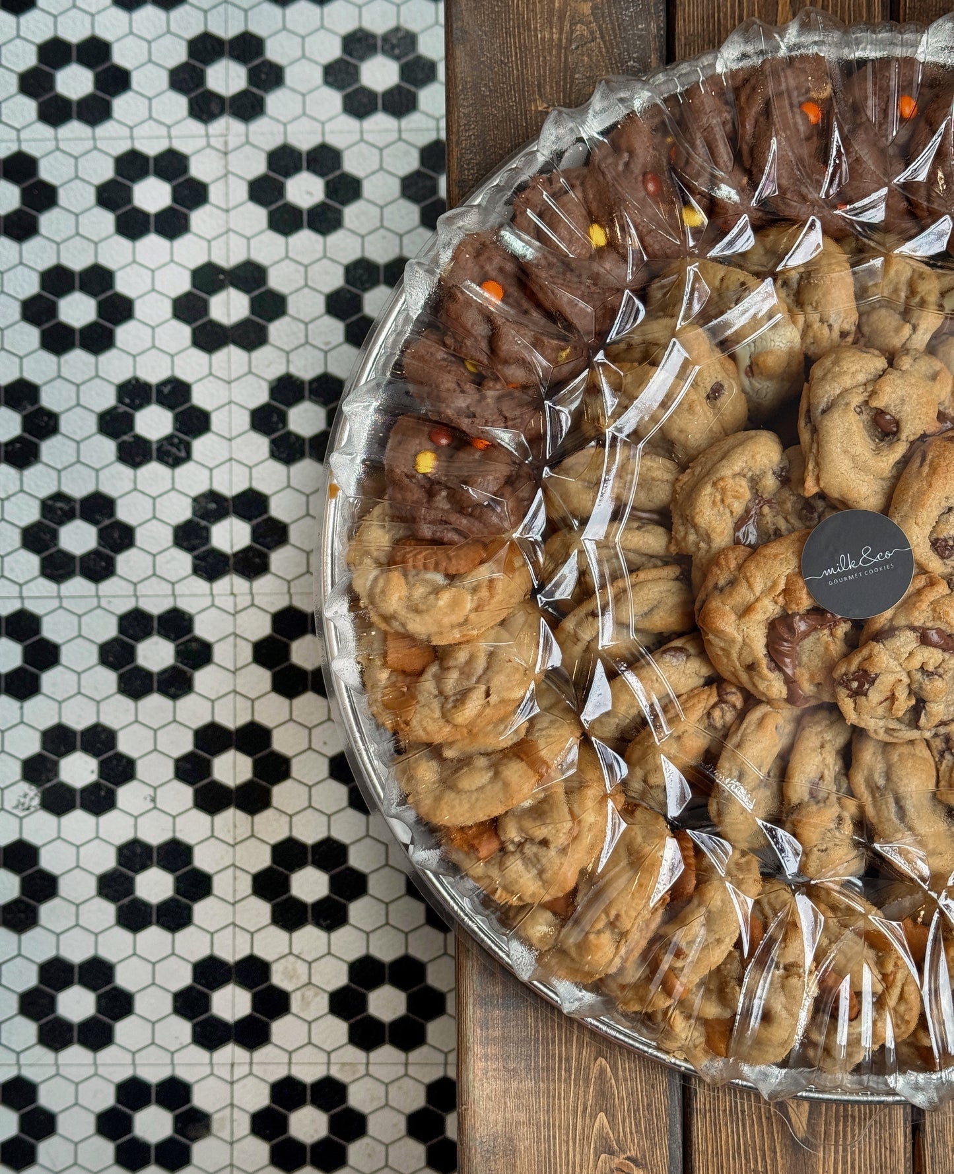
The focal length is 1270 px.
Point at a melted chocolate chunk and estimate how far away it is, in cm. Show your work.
Pixel: (791, 643)
Endpoints: (788, 703), (804, 612)
Size in pixels = √((804 - 788)² + (703 - 612)²) = 92 px
Physical size ≈ 3.9 cm
Depth = focal length · physical size / size in pixels = 1270 · 3.9 / 92 = 53.8 cm
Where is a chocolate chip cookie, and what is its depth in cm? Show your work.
Pixel: (857, 984)
Endpoints: (854, 892), (857, 1066)
Size in pixels = √((857 - 854)² + (1066 - 892)²) = 174 px
Physical size ≈ 7.7 cm
Depth = focal length · physical size / size in pixels = 1270 · 7.7 / 174 = 56.2 cm
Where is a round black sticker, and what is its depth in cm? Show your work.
Pixel: (857, 563)
Endpoints: (801, 571), (913, 557)
Size in pixels = √((913 - 801)² + (571 - 557)²) = 113 px
Physical size ≈ 4.6 cm
Depth = focal length · physical size / size in pixels = 1270 · 4.6 / 113 = 51.7 cm
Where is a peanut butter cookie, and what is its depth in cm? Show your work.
Pixel: (435, 580)
Endpoints: (348, 563), (522, 599)
Size in pixels = √((522 - 348)² + (599 - 563)²) = 178 px
Physical size ≈ 7.9 cm
Depth = focal length · physical size / size in pixels = 1270 · 7.9 / 178 = 56.4 cm
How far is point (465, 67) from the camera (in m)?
0.663
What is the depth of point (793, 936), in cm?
56.4
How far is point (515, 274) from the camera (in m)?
0.583
